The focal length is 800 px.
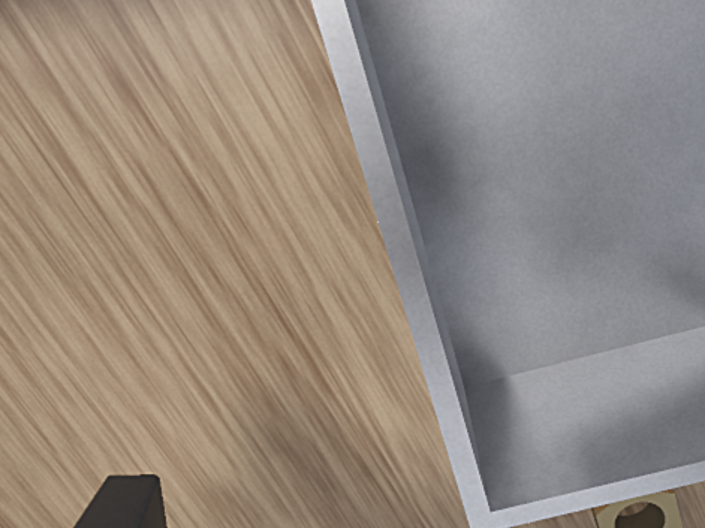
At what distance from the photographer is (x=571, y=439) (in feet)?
0.503

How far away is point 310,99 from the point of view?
0.162 m

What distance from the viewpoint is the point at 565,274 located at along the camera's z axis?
172mm

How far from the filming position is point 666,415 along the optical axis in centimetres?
15.1

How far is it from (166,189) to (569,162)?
0.275 feet

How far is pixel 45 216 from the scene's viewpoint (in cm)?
17.3

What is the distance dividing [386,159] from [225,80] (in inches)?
2.25

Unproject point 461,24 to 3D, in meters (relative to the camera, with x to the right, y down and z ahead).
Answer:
(0.021, -0.046, 0.154)

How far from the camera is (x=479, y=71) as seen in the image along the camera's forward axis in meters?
0.157

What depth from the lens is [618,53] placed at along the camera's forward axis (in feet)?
0.507

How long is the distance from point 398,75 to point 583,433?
0.259 feet

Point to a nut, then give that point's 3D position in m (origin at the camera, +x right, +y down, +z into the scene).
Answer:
(639, 524), at (0.072, 0.065, 0.195)

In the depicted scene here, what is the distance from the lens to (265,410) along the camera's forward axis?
189 millimetres

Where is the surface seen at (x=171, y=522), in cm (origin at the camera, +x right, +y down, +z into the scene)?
(-4.6, 6.5, 20.2)
